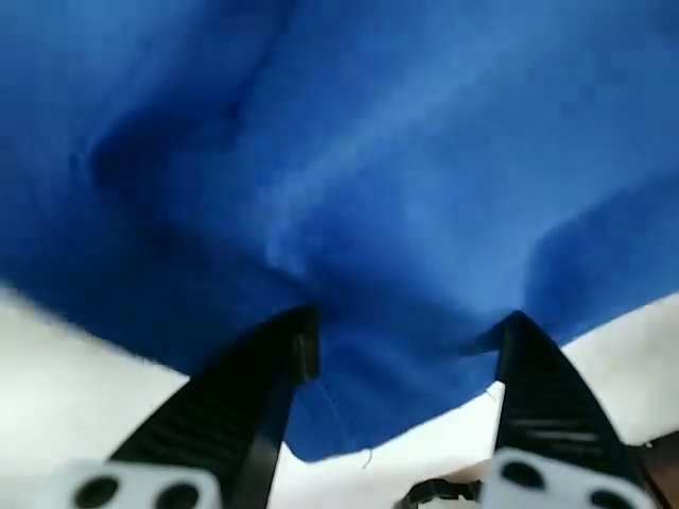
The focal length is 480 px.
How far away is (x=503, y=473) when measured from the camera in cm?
7.5

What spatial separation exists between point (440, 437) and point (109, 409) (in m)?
0.117

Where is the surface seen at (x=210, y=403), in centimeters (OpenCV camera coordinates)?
(-2.5, 2.9, 9.3)

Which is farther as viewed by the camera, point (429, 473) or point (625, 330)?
point (429, 473)

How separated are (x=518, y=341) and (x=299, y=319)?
0.053 meters

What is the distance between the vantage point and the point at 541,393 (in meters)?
0.095

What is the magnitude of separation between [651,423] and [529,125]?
0.173 metres

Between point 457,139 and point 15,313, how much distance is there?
0.105 m

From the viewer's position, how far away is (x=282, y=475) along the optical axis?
7.13 inches

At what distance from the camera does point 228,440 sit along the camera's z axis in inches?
3.35

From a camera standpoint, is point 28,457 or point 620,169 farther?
point 28,457

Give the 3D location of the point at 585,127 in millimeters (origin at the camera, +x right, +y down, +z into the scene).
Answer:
(56, -29, 109)

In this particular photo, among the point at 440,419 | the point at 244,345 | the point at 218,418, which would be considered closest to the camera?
the point at 218,418

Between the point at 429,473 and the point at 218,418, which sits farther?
the point at 429,473

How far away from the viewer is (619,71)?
9.9 cm

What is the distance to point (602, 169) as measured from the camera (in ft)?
0.380

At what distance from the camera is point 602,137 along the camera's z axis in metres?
0.110

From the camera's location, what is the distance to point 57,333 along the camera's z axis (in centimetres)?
11.2

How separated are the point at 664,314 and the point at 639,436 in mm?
96

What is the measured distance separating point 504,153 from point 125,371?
0.358ft

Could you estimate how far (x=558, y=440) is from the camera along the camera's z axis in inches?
3.27

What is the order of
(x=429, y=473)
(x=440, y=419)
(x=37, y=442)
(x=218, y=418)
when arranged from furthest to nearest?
(x=429, y=473)
(x=440, y=419)
(x=37, y=442)
(x=218, y=418)

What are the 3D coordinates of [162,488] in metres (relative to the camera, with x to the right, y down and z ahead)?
(-0.026, 0.035, 0.071)
